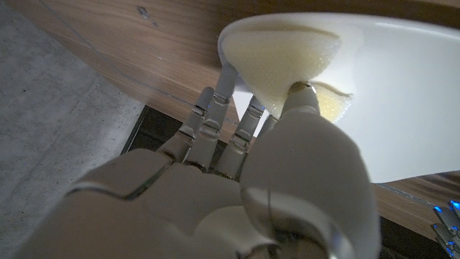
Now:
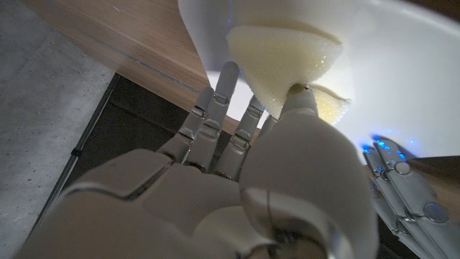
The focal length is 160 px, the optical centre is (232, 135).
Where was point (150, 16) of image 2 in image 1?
[195, 67]
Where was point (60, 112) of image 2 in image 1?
[99, 143]
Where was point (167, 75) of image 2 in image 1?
hidden
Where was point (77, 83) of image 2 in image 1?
[114, 116]
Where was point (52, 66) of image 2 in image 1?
[96, 105]
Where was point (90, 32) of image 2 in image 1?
[138, 79]
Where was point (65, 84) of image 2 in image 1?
[105, 118]
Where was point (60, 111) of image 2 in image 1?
[99, 142]
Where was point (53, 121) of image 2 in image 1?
[94, 151]
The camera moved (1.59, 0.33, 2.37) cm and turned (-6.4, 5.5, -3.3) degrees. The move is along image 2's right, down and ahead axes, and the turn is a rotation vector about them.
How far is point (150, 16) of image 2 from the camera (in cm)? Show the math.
Match in image 1: (195, 67)
Lens distortion: small, but non-square pixels can throw off triangulation
Estimated depth ~ 12.1 cm
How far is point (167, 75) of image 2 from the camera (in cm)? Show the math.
Match in image 1: hidden, so can't triangulate
Estimated depth ~ 20.5 cm
